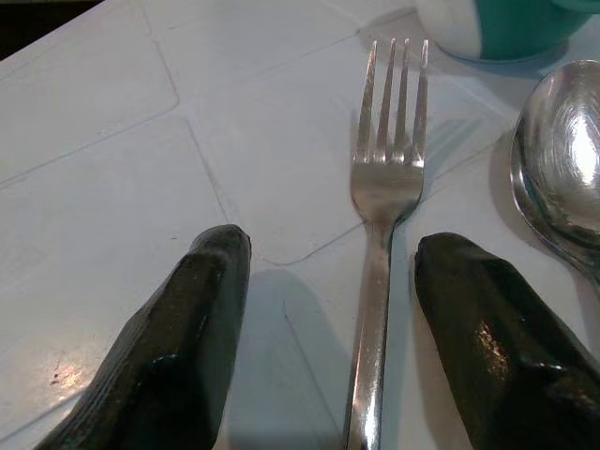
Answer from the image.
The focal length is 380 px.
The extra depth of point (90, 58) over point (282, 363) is 13.0 cm.
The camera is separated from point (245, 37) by 22.0 cm.
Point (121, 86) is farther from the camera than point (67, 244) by 6.9 cm.
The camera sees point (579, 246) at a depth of 9.9 cm.
